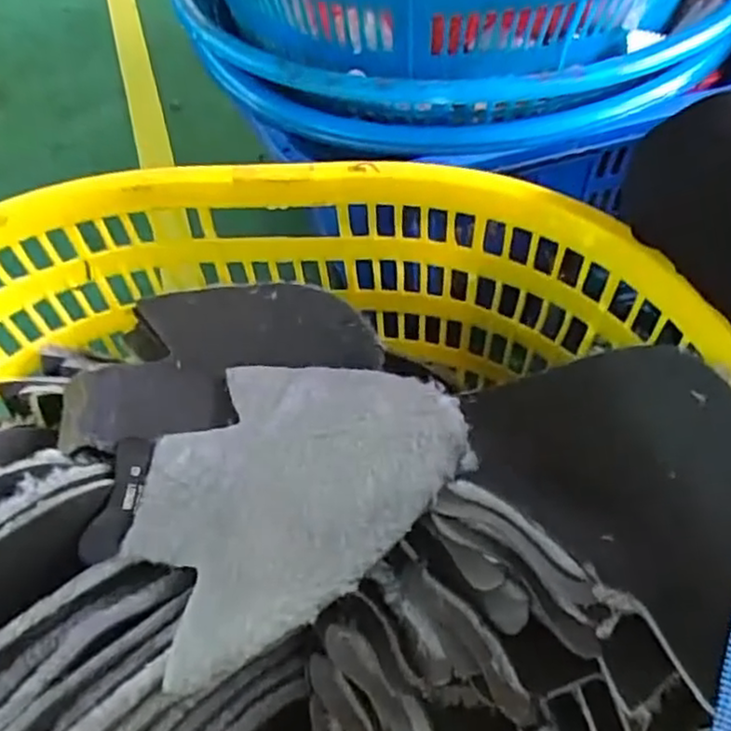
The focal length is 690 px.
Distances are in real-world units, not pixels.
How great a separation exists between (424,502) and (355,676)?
0.350 ft

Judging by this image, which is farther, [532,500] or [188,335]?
[188,335]

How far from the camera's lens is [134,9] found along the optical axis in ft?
3.459

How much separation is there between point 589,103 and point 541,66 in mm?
47

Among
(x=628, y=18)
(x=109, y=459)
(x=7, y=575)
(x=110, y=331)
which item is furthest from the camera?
(x=110, y=331)

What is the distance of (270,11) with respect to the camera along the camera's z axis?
20.90 inches

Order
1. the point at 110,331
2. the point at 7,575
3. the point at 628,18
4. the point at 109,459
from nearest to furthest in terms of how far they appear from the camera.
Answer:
1. the point at 7,575
2. the point at 109,459
3. the point at 628,18
4. the point at 110,331

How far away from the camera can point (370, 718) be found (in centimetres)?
36.4

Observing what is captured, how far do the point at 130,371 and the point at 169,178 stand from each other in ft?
0.473

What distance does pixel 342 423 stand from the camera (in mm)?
414

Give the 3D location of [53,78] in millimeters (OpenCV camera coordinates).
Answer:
(-452, -416, 982)

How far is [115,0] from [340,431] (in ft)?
3.198

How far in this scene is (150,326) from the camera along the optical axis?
544mm

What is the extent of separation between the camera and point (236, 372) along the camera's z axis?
0.492 m

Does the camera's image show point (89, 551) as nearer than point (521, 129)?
Yes

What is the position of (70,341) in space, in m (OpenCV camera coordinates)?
(-0.251, -0.021, 0.581)

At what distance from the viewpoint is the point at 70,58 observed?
1.011m

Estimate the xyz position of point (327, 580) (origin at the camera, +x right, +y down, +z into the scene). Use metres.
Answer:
(-0.018, 0.102, 0.328)

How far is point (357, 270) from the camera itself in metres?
0.559

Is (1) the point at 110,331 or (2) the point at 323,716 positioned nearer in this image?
(2) the point at 323,716

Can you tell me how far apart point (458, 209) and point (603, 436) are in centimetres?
18.4

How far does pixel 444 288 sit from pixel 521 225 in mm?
98

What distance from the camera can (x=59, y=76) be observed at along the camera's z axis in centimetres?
98.5
